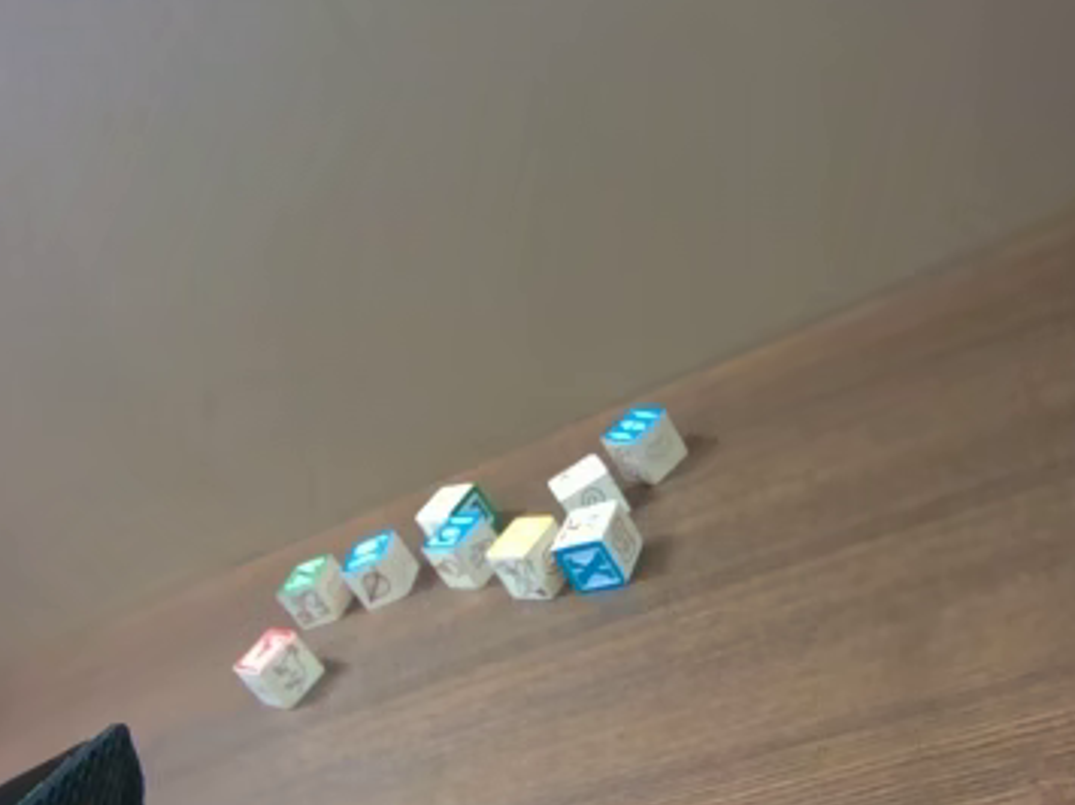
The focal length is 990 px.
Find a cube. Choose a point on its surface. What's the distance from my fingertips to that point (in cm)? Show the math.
Where the fingertips would meet: pixel (612, 790), depth ~ 9.5 cm
Cube: pixel (601, 543), depth ~ 46.3 cm
Forward = object depth - fingertip depth = 46.3 - 9.5 = 36.8 cm
Right of the fingertips ~ -0.6 cm
Down from the fingertips ~ 1.9 cm
Straight-line distance = sqrt(forward**2 + right**2 + down**2) = sqrt(36.8**2 + (-0.6)**2 + 1.9**2) = 36.9 cm
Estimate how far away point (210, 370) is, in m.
0.678
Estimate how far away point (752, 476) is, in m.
0.498
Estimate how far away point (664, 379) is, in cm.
65.1
